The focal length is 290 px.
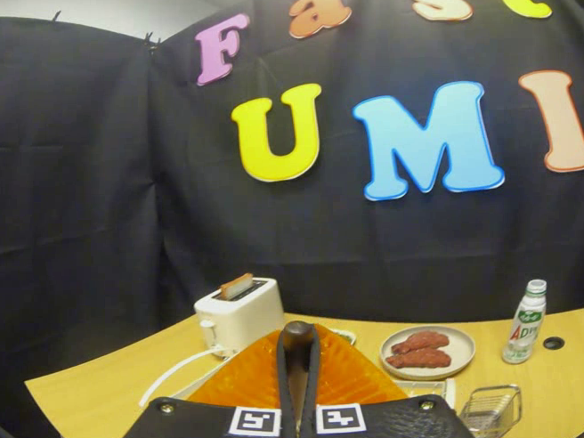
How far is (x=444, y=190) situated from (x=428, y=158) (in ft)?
0.34

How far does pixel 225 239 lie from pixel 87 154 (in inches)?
25.10

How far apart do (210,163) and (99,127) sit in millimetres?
488

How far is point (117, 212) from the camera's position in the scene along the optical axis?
96.5cm

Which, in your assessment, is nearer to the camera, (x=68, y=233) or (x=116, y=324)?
(x=68, y=233)

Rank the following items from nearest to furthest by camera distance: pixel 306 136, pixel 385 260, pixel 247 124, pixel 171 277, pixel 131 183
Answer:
pixel 385 260 < pixel 306 136 < pixel 247 124 < pixel 131 183 < pixel 171 277

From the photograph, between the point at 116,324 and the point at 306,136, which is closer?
the point at 306,136

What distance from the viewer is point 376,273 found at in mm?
759

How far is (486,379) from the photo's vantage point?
0.36m

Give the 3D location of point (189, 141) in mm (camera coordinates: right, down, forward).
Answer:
(-392, -334, 1026)

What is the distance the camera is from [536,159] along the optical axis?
0.51m

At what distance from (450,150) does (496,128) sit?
0.476ft

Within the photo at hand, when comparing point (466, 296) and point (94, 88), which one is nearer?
point (466, 296)

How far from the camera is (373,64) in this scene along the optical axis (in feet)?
2.27

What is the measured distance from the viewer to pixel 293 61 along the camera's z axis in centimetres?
81.0

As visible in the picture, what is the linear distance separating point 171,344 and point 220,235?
46.5cm

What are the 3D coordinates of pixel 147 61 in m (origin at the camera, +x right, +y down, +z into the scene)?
(-0.668, -0.817, 1.028)

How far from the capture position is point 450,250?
0.65 metres

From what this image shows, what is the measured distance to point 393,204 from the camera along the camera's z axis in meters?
0.72

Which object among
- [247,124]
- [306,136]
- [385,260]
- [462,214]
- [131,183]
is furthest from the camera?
[131,183]

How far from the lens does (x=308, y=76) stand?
79.4 centimetres

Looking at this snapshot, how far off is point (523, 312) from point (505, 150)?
439mm

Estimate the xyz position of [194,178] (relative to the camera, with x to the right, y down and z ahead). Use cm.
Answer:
(-36.0, -17.0, 102.4)
